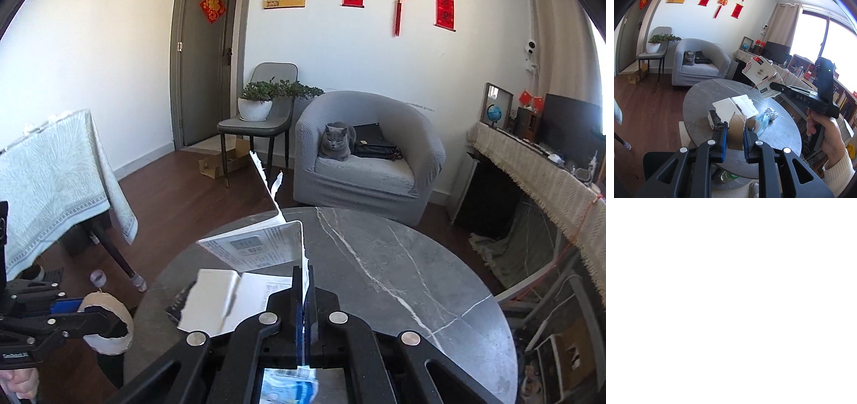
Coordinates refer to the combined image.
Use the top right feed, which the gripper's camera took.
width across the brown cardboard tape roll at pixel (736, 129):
18 mm.
